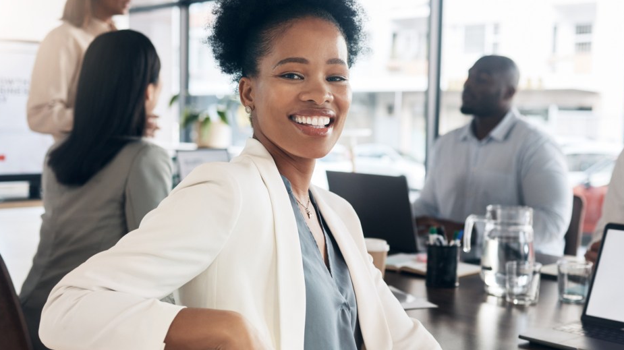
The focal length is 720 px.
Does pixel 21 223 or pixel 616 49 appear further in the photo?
pixel 21 223

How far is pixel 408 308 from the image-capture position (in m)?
1.66

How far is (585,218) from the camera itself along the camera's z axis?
4497 millimetres

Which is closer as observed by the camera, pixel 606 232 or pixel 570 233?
pixel 606 232

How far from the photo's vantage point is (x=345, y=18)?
131cm

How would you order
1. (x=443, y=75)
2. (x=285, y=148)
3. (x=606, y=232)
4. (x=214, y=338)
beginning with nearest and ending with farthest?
(x=214, y=338)
(x=285, y=148)
(x=606, y=232)
(x=443, y=75)

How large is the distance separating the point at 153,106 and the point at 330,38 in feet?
3.42

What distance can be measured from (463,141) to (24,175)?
84.3 inches

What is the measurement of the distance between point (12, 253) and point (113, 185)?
464 cm

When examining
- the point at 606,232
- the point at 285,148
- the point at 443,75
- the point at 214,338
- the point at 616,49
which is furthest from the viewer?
the point at 443,75

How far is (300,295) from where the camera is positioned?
1057 mm

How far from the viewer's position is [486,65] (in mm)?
3262

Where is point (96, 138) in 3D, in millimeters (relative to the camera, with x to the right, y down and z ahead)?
(-583, -99, 1930)

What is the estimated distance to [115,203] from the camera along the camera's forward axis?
74.7 inches

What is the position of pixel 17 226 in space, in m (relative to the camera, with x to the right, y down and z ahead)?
(-2.96, 0.52, 7.15)

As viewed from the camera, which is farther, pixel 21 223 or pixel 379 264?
pixel 21 223

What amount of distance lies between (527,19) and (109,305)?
4158 mm

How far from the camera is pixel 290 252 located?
1069 millimetres

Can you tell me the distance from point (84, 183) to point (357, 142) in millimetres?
3813

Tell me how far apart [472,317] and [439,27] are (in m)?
3.61

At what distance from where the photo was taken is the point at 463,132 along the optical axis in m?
3.38

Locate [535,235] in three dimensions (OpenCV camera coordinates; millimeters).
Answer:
(863, 231, 2811)

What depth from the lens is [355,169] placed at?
550 cm
